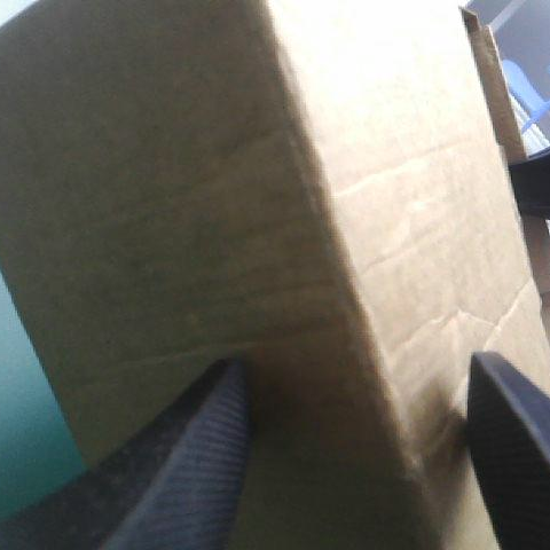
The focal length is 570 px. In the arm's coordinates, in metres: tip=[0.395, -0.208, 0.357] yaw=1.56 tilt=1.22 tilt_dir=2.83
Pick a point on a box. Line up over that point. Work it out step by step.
Box: pixel (335, 229)
Where the gripper would land: (359, 395)
Offset right in the image ≈ -0.027 m
Offset up in the image ≈ 0.011 m
Image right, in the arm's axes = (cos(yaw), sin(yaw)) = (cos(1.56), sin(1.56)) = (0.011, 1.000)
Image up, in the arm's axes = (-sin(yaw), cos(yaw)) = (-1.000, 0.011)
Move = offset right · image right + offset up · image up = -0.027 · (0.011, 1.000) + 0.011 · (-1.000, 0.011) = (-0.011, -0.027) m
Target = tip + move = (0.395, -0.208) + (-0.011, -0.027) = (0.384, -0.235) m
Distance to move = √((-0.011)² + (-0.027)²) = 0.029 m
Already lined up (within 0.02 m)? 0.029 ≥ 0.02, so no
